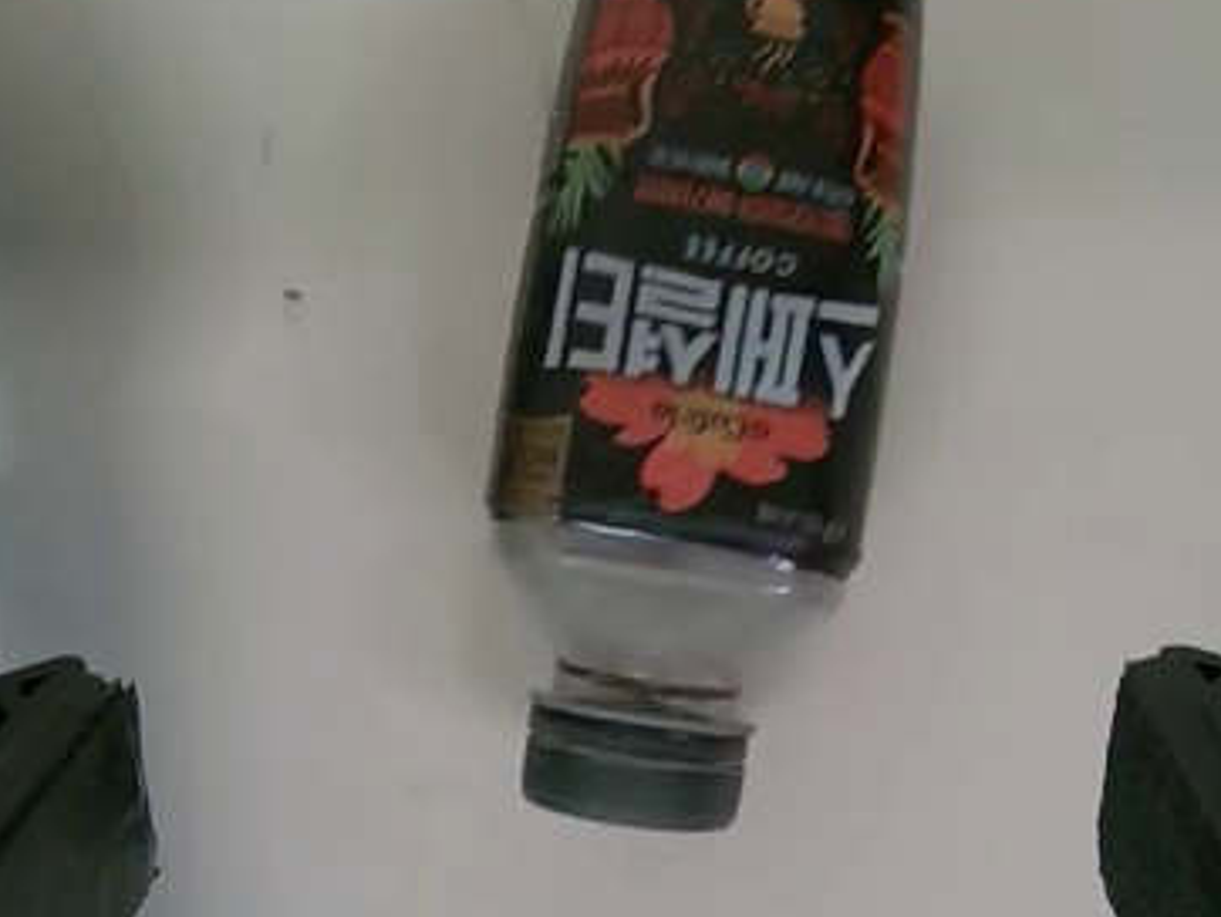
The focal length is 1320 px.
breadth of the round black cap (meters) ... 0.018
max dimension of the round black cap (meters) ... 0.037
